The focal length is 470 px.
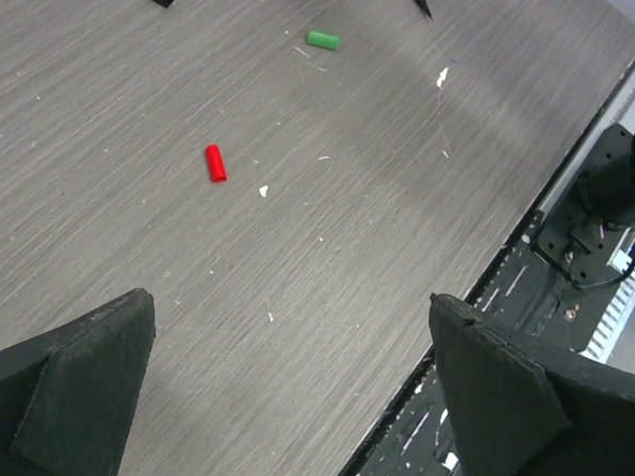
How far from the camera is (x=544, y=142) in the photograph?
0.494m

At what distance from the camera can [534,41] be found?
53.8cm

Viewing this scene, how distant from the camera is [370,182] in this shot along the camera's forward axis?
0.422 m

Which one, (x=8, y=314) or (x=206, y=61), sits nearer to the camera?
(x=8, y=314)

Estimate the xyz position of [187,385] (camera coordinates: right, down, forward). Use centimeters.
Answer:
(-9.4, 10.6, 32.9)

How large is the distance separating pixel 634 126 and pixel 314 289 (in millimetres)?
428

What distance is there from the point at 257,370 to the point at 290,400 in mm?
34

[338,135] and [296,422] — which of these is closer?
[296,422]

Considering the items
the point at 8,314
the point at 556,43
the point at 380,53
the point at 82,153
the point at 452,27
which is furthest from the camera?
the point at 556,43

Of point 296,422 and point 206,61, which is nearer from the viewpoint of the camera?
point 296,422

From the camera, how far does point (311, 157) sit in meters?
0.414

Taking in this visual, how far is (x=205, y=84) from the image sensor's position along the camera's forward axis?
1.341ft

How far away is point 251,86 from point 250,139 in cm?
5.4

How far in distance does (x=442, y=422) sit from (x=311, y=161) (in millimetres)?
242

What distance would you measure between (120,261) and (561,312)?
38.3cm

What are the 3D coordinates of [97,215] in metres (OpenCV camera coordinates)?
(-0.169, -0.017, 0.349)

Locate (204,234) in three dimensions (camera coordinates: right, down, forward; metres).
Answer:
(-0.090, -0.002, 0.367)

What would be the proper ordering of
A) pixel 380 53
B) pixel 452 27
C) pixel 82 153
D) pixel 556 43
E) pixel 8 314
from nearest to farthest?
pixel 8 314 → pixel 82 153 → pixel 380 53 → pixel 452 27 → pixel 556 43

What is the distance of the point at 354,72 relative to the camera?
17.93 inches

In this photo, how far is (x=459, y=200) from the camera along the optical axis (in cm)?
44.2

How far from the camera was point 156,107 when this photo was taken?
389 mm

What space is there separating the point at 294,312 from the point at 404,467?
0.471 feet

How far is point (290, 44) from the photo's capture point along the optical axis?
0.446 meters
